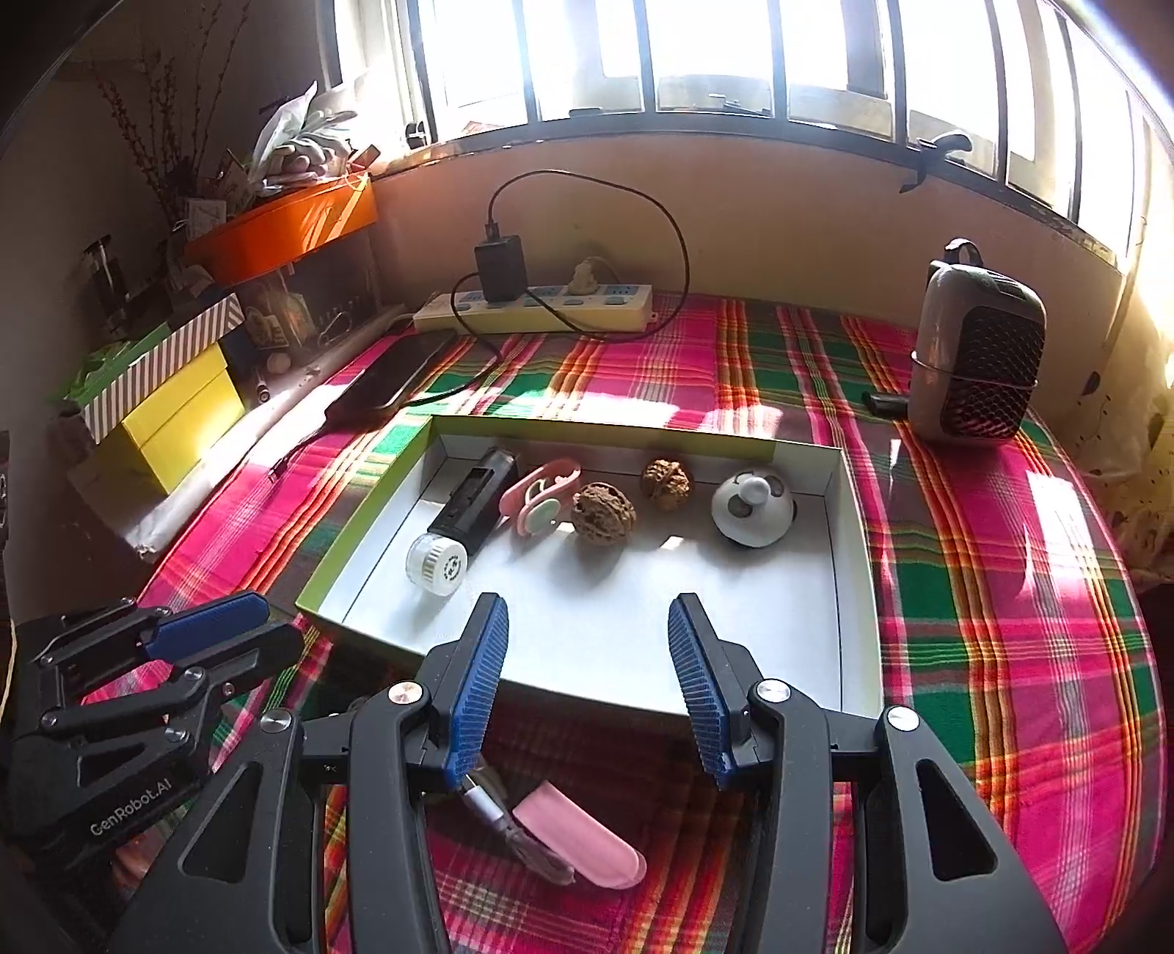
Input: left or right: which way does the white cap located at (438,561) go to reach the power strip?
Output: right
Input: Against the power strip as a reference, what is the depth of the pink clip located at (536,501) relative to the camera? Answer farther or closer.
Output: closer
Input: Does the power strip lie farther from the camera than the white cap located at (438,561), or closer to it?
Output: farther
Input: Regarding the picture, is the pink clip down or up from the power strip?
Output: down
